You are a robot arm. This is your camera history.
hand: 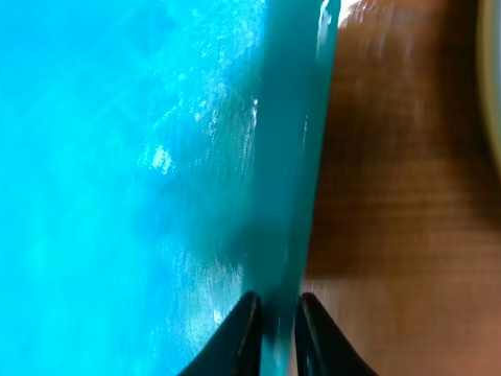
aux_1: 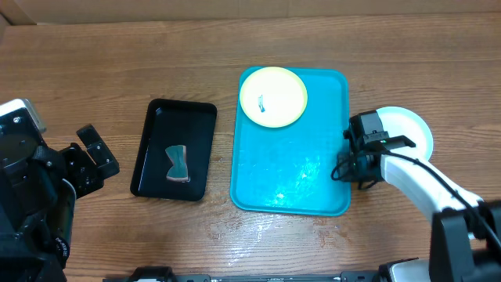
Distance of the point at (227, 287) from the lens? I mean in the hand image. ~0.107 m
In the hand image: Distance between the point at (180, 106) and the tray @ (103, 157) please ~0.028 m
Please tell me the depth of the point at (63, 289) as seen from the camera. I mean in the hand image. ~0.116 m
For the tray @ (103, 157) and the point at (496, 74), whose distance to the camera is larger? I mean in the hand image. the tray @ (103, 157)
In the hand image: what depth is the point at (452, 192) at ~0.093 m
